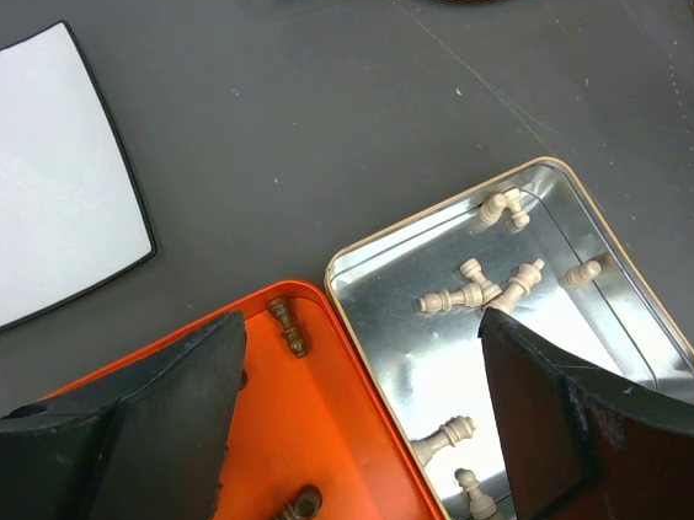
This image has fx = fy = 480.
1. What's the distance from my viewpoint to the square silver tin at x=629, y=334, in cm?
about 33.5 cm
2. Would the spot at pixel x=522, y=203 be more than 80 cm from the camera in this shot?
nope
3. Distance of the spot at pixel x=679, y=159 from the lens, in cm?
about 38.4 cm
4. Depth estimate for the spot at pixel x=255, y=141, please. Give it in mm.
about 377 mm
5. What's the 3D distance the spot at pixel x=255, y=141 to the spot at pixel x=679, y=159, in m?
about 0.345 m
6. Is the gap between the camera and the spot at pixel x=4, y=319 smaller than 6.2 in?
nope
